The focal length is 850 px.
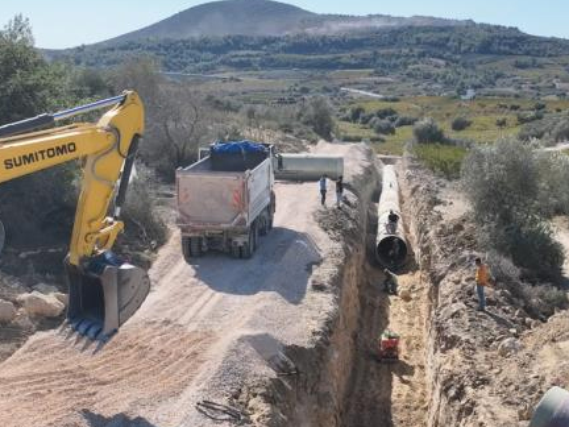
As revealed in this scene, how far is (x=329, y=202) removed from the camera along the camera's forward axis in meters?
32.6

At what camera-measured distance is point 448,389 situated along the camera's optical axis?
53.2 ft

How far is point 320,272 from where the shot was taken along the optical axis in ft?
72.2

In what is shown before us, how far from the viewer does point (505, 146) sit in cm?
2920

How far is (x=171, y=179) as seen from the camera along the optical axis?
129 ft

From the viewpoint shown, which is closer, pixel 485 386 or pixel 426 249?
pixel 485 386

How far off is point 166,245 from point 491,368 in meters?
12.1

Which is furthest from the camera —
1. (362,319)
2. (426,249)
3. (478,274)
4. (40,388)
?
(426,249)

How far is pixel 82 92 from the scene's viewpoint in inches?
1560

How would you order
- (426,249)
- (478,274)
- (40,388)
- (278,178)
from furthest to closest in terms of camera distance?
1. (278,178)
2. (426,249)
3. (478,274)
4. (40,388)

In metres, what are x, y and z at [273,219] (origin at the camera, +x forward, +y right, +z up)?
(28.74, -0.39, -0.20)

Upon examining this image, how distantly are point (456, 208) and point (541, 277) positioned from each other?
27.7ft

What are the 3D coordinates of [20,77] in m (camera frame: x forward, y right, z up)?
(25.31, -7.97, 4.11)

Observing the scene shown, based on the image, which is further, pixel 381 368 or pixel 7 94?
pixel 7 94

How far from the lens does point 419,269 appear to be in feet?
97.6

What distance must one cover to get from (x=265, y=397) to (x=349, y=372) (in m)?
6.27

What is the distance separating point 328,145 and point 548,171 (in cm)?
3014

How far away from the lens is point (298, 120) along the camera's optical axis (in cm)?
7060

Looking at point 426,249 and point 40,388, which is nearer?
point 40,388

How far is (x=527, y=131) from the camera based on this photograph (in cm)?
8066

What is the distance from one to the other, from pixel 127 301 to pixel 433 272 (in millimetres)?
13901

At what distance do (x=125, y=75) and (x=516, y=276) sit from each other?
89.7ft

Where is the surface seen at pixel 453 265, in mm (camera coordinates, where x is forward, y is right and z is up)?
(23702, 4699, -1449)
